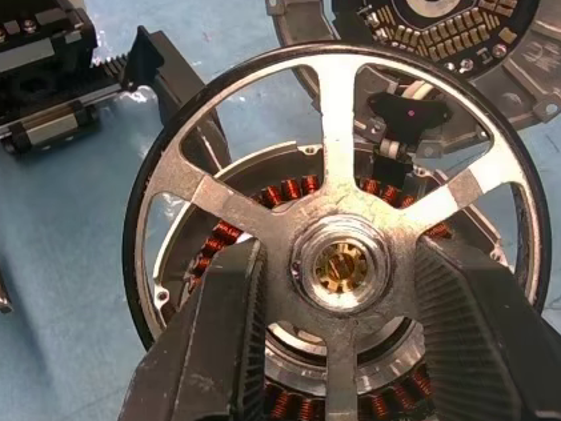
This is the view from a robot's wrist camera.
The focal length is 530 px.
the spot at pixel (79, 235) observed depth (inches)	8
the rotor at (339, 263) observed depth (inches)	4
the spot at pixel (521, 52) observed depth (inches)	5
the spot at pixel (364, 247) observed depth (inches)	4
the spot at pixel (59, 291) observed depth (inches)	7
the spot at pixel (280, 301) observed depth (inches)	4
